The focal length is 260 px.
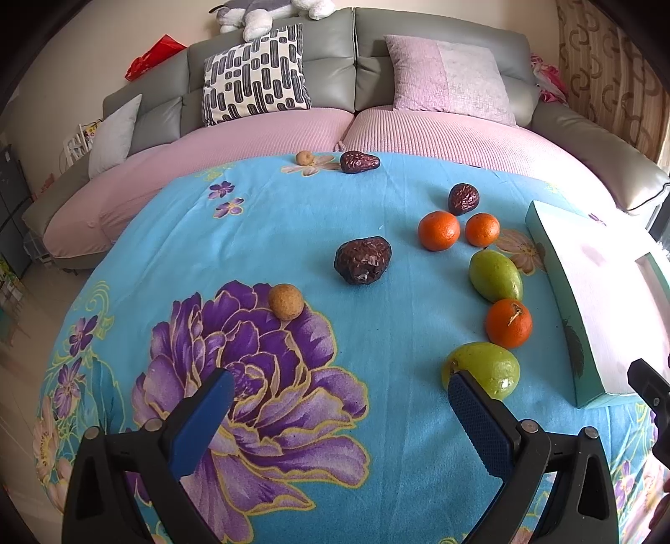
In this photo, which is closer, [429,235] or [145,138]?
[429,235]

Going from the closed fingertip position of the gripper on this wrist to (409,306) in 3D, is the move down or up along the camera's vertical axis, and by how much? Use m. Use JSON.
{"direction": "up", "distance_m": 0.026}

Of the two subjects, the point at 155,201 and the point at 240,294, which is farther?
the point at 155,201

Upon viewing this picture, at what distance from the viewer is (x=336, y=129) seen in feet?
1.91

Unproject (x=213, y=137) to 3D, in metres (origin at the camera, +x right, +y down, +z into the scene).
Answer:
(-0.348, -0.437, 0.550)

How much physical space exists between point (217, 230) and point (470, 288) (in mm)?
260

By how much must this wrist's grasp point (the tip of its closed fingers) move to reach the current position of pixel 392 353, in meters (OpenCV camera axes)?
(0.035, 0.003, 0.029)

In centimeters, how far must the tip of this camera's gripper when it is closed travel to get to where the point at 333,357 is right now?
3.1

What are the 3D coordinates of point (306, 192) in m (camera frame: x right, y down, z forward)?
(-0.040, -0.125, 0.293)

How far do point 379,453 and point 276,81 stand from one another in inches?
36.49

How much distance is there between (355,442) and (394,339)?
7.2cm

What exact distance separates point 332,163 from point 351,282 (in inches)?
9.61

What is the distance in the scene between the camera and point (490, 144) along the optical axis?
15.70 inches

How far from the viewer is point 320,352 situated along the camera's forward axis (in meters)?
0.16

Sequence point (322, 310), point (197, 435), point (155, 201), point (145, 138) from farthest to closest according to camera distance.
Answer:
point (145, 138)
point (155, 201)
point (322, 310)
point (197, 435)

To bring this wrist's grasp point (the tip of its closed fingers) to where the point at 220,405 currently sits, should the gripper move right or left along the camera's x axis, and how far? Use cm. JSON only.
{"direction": "left", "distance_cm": 4.8}

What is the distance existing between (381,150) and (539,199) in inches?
11.47

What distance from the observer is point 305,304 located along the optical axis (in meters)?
0.19

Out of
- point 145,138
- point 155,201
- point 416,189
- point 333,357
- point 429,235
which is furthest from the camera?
point 145,138

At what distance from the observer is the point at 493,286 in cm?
17.0

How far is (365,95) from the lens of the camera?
0.72 metres

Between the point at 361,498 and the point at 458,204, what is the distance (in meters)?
0.28

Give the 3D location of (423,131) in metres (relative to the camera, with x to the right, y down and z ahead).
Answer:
(0.179, -0.347, 0.443)

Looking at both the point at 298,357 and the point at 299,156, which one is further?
the point at 299,156

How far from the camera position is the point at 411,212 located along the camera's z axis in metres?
0.26

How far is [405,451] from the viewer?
0.12 m

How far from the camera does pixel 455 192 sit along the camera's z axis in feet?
0.81
